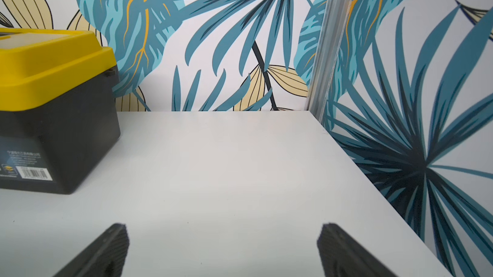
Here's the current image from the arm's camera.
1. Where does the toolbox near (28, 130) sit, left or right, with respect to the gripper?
Going by the photo, left.
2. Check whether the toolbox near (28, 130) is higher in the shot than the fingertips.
Yes.
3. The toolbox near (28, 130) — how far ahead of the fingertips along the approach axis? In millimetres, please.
The toolbox near (28, 130): 118 mm.
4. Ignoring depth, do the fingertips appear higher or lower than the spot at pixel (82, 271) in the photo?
The fingertips are higher in the photo.
